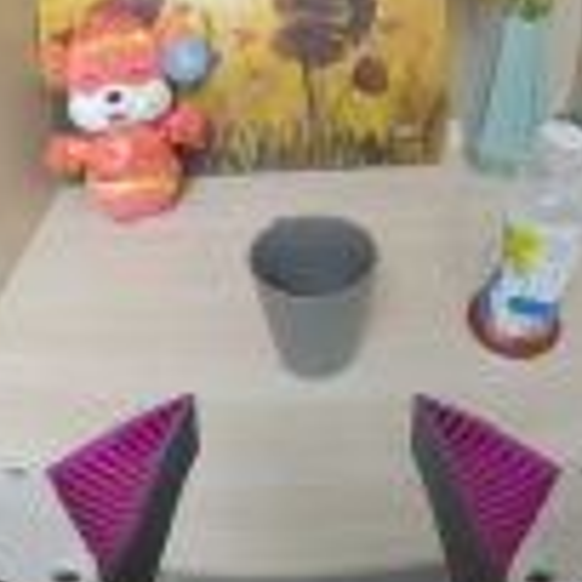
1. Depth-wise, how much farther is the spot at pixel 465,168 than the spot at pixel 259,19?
99 mm.
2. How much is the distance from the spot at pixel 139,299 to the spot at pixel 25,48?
403 mm.
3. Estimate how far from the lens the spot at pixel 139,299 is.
553 mm.
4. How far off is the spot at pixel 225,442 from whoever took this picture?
425 mm.
